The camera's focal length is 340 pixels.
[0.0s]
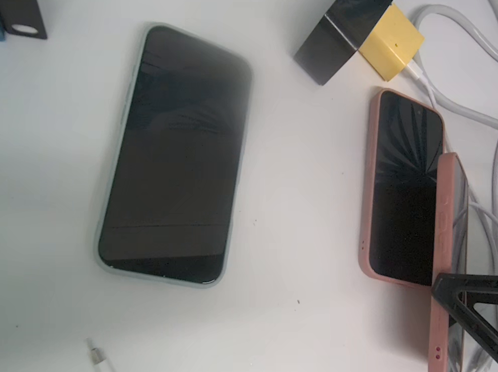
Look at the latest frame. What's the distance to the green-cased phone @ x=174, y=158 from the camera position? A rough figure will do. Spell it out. Eight inches
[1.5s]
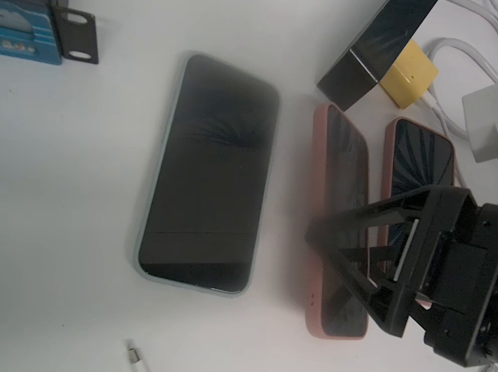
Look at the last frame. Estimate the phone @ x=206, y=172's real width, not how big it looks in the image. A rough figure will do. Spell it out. Three inches
